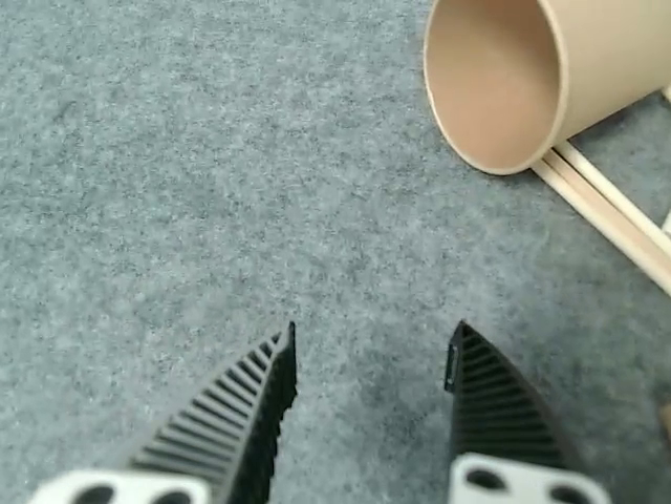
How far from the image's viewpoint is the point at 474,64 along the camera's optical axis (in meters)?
0.201

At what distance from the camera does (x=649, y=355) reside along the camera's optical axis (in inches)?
6.53

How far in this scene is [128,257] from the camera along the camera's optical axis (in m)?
0.201

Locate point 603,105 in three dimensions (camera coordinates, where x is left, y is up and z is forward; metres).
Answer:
(-0.096, 0.053, 0.170)

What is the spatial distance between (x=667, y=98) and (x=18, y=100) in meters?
0.308

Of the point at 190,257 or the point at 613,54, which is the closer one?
the point at 613,54

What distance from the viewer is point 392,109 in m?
0.219

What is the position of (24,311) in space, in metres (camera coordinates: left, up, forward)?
(0.128, -0.023, 0.196)

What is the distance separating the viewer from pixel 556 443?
8.1 cm

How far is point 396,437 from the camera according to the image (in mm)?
163

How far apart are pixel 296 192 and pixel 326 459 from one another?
10.7cm

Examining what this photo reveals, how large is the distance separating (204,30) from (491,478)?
0.252 metres

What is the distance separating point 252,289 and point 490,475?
5.18 inches

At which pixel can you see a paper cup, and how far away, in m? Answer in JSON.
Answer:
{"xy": [513, 75], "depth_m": 0.201}

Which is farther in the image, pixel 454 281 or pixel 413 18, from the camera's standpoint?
pixel 413 18

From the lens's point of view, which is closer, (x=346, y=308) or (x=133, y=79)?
(x=346, y=308)

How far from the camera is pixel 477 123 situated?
7.92 inches

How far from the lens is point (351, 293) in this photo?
18.5 cm
